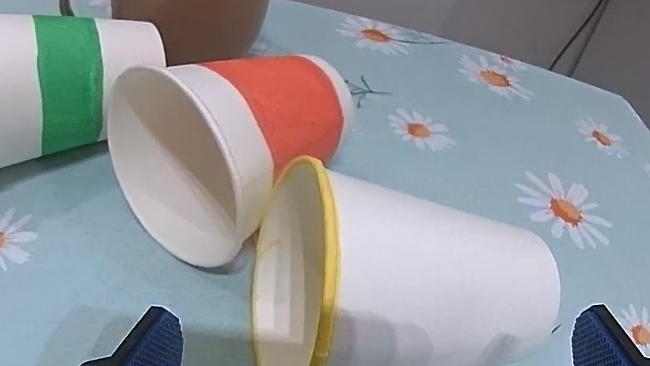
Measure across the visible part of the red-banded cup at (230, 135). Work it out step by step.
Real size ~ 6.7 cm
Edge pixels: (225, 61), (240, 250)
Apparent size = sqrt((240 - 225)**2 + (250 - 61)**2) = 190 px
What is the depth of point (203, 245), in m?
0.176
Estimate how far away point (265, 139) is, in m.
0.163
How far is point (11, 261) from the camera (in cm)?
14.8
